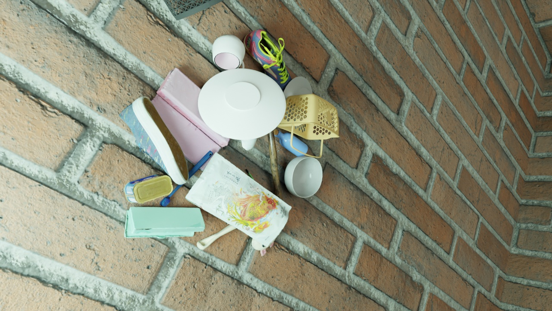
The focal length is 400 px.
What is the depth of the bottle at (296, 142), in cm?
124.8
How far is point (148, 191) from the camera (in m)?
0.93
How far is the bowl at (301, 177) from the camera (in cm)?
126.1
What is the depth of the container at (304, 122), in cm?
120.2
